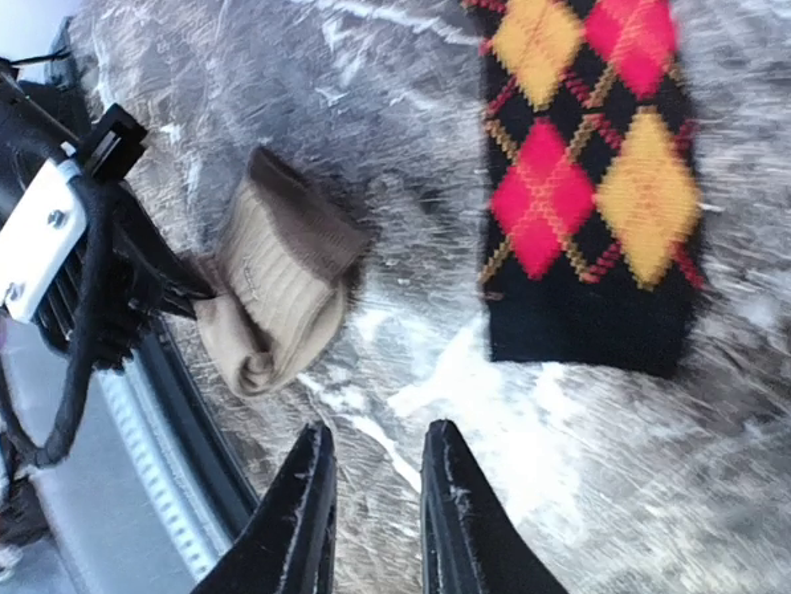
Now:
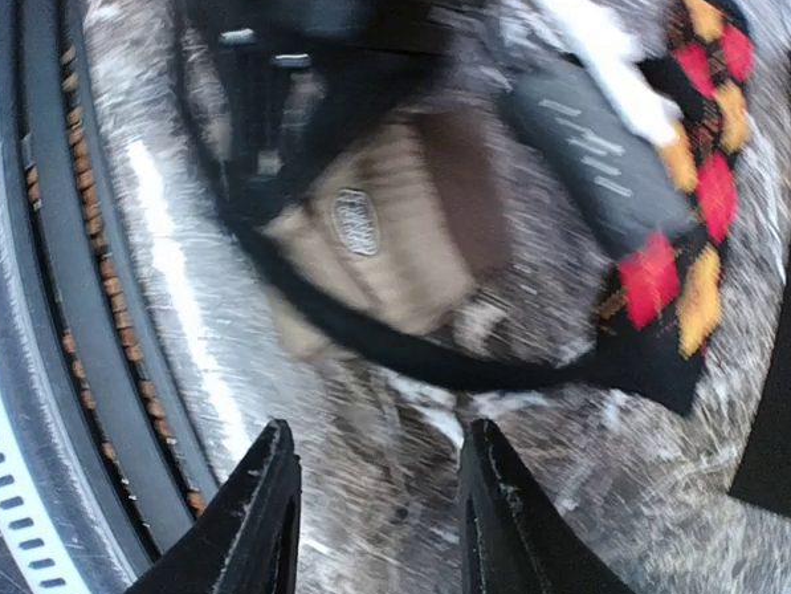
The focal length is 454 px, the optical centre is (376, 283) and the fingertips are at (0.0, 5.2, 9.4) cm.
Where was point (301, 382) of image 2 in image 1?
[271, 410]
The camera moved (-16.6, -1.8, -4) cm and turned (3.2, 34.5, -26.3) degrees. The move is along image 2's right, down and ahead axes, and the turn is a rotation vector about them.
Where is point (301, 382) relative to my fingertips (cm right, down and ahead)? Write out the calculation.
Same point in image 1: (271, 410)
Lens distortion: small
Without the rotation = (271, 410) rotated by (-3.2, -34.5, 26.3) degrees = (-208, 332)
Shift in x = -208 − 301 = -509 px
Pixels from centre = -208 − 376 = -584 px
Depth = (focal length × move right − pixels from centre × move ahead) ÷ shift = (454 × (-16.6) − (-584) × (-4)) ÷ (-509) = (-7536.4 − 2336) ÷ (-509) = -9872.4 ÷ (-509) = 19.4 cm
Right of the camera ≈ -3.3 cm
Down from the camera ≈ 4.4 cm
From the fingertips = (right, down, depth) − fingertips = (-3.3, 4.4, 19.4) − (0.0, 5.2, 9.4) = (-3.3, -0.8, 10.0) cm
Between the fingers? no
